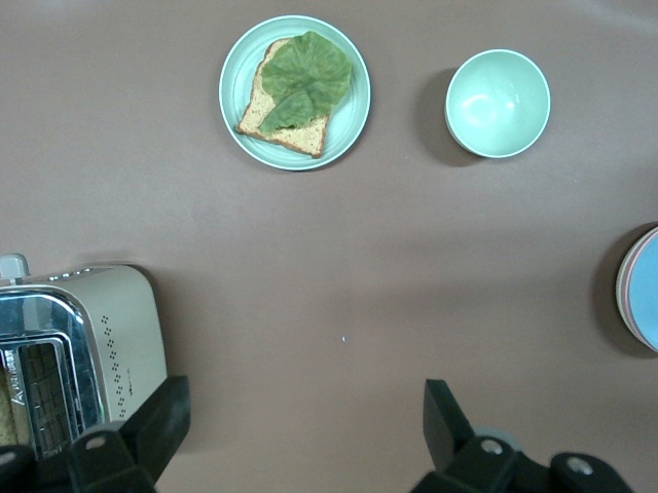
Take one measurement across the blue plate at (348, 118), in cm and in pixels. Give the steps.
True span ~ 19.8 cm
Edge pixels: (219, 92), (369, 92)
Span in the image = 369 - 219 = 150 px
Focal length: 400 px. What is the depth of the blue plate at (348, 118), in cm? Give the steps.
Distance from the camera = focal length * true span / span in the image = 400 * 19.8 / 150 = 52.8 cm
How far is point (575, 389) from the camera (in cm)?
59.4
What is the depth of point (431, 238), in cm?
56.6
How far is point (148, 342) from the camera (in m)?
0.507
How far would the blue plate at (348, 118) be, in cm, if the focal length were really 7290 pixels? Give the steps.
Distance from the camera = focal length * true span / span in the image = 7290 * 19.8 / 150 = 962.3 cm
